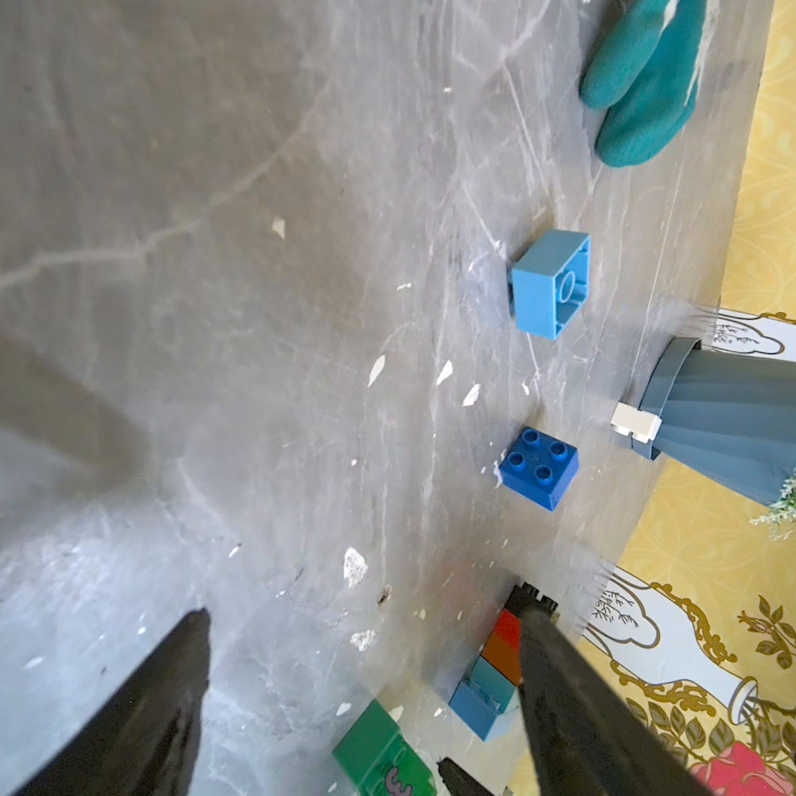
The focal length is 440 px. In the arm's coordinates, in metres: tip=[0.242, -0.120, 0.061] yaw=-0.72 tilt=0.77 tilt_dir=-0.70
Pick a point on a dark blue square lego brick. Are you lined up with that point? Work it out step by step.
Dark blue square lego brick: pixel (542, 462)
Spot straight below the gripper: (230, 510)
Offset right in the picture: about 0.173 m
Offset up in the picture: about -0.058 m (measured in the arm's xy plane; from this camera angle, the point appears above the landing spot)
Picture right, in the arm's axes = (cos(yaw), sin(yaw)) = (cos(-0.72), sin(-0.72)) = (0.752, -0.659)
Picture up, in the arm's axes = (-sin(yaw), cos(yaw)) = (0.659, 0.752)
Move = offset right * picture right + offset up * picture up = 0.173 * (0.752, -0.659) + (-0.058) * (0.659, 0.752) = (0.092, -0.158) m
Goal = tip + move = (0.242, -0.120) + (0.092, -0.158) = (0.334, -0.278) m
Distance to move = sqrt(0.092^2 + (-0.158)^2) = 0.183 m
Lined up (within 0.02 m)? 0.183 >= 0.02, so no
